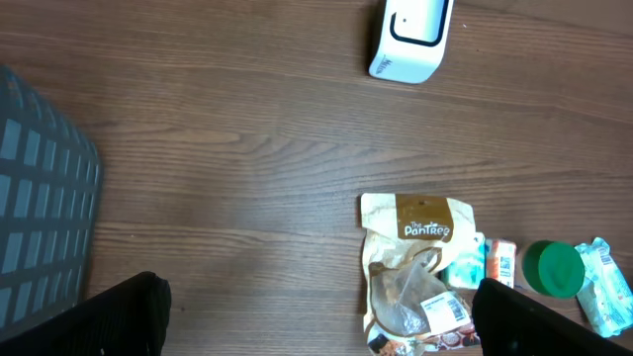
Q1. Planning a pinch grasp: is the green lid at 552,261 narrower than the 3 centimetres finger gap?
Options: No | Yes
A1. No

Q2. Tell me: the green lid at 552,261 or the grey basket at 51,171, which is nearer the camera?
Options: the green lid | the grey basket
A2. the grey basket

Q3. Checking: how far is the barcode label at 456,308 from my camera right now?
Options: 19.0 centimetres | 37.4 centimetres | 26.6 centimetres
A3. 37.4 centimetres

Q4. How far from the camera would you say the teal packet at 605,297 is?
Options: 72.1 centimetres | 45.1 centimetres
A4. 45.1 centimetres

